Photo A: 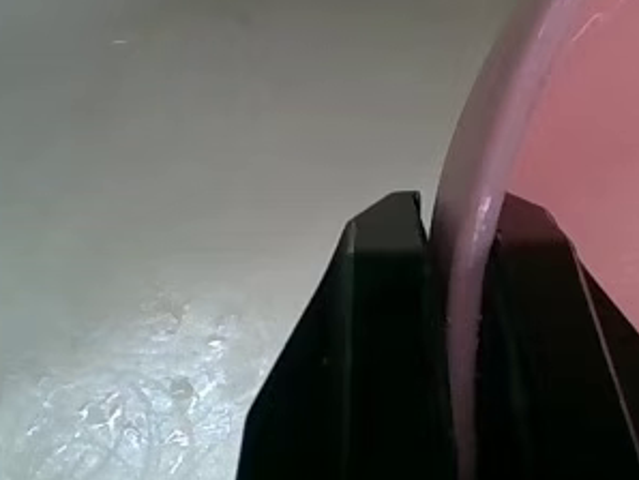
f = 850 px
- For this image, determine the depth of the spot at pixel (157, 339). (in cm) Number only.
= 24.3
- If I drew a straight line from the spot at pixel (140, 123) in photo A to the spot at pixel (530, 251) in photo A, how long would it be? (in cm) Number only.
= 19.0
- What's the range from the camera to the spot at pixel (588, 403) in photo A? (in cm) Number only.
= 6.3
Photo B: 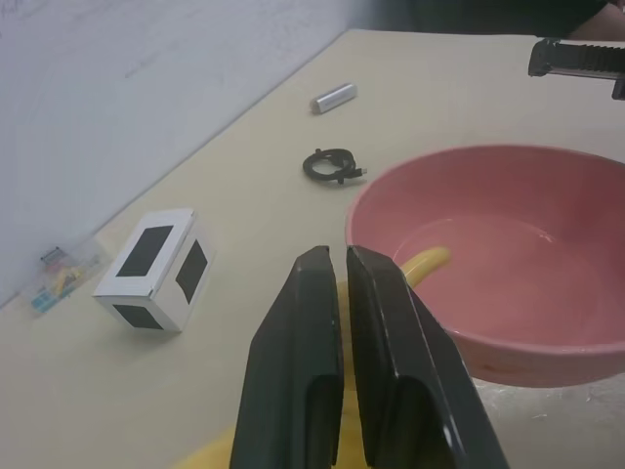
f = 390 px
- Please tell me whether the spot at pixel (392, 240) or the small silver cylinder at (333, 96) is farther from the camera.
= small silver cylinder at (333, 96)
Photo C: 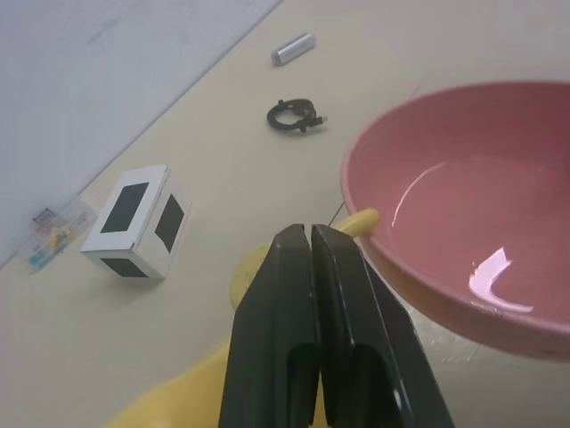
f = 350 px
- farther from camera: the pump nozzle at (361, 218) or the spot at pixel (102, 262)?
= spot at pixel (102, 262)
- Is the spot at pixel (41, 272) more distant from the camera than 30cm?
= yes
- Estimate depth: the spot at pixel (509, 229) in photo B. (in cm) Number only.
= 21.5
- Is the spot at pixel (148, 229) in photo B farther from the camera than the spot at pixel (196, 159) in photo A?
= yes
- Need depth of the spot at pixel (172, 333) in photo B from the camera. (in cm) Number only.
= 40.3
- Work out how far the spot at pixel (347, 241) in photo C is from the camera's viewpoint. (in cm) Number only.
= 7.9
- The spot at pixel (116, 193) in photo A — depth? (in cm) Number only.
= 24.4
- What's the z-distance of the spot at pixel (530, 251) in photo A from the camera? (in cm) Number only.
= 7.3
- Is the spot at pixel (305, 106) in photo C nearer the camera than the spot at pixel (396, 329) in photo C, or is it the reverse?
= spot at pixel (396, 329) in photo C
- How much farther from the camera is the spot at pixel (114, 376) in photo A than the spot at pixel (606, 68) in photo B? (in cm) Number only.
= 6.8
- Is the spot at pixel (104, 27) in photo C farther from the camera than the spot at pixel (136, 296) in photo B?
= yes
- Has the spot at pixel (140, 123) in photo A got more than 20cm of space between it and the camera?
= yes
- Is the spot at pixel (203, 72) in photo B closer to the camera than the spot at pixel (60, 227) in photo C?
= no
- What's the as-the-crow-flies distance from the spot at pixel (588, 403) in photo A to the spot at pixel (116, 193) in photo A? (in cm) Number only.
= 19.7
